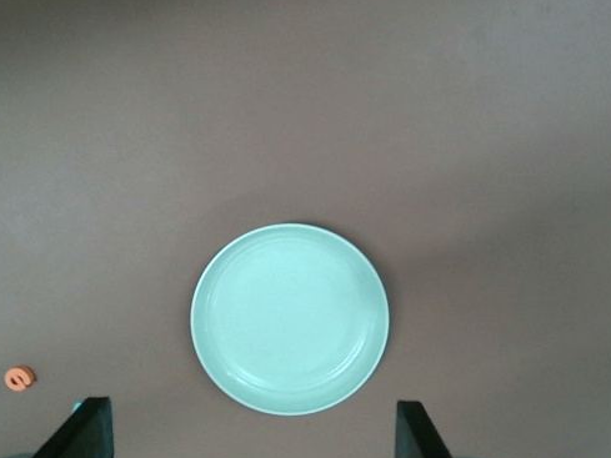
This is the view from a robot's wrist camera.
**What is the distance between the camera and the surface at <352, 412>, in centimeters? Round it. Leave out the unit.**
52

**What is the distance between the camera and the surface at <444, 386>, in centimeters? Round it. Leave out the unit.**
52

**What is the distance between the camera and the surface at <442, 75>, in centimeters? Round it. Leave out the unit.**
48

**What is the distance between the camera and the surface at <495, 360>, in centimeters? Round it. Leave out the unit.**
52

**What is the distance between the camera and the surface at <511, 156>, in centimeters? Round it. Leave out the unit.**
49

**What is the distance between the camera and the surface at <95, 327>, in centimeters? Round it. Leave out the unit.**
50

